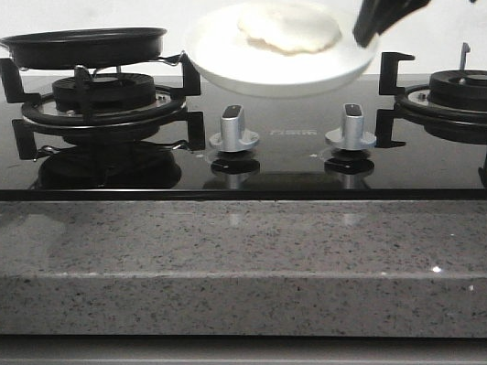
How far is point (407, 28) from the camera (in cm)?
75.4
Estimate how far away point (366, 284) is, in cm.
23.2
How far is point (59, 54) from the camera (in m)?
0.42
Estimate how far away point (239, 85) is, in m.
0.36
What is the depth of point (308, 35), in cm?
43.3
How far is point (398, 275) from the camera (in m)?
0.23
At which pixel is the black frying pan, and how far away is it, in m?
(106, 48), 0.429 m
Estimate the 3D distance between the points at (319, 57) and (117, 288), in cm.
28.3
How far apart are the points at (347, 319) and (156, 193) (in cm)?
15.7
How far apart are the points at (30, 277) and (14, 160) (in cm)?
74.0
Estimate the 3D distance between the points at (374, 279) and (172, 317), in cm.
10.9
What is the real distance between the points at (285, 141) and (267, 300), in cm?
61.7
